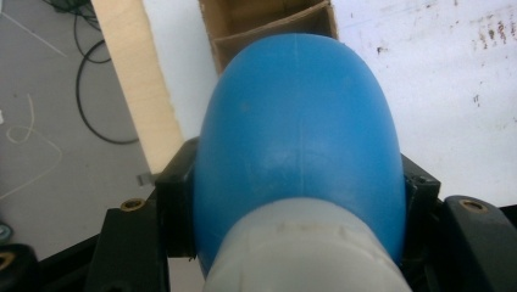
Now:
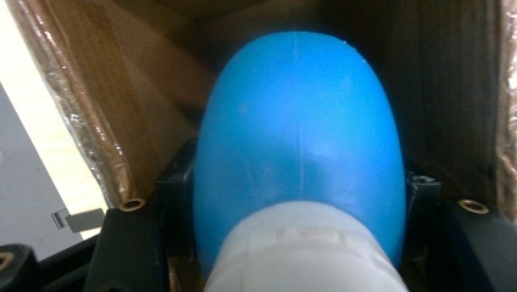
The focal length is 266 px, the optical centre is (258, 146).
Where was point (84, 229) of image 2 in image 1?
hidden
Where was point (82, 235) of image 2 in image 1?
hidden
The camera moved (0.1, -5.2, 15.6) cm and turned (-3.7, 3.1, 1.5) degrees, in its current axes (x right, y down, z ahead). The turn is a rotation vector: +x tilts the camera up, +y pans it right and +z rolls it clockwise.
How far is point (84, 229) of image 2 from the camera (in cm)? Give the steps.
Same point in image 1: hidden, so can't triangulate
Depth by eye ≈ 28.9 cm
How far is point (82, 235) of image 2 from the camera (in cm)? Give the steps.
Same point in image 1: hidden, so can't triangulate
Depth by eye ≈ 29.2 cm
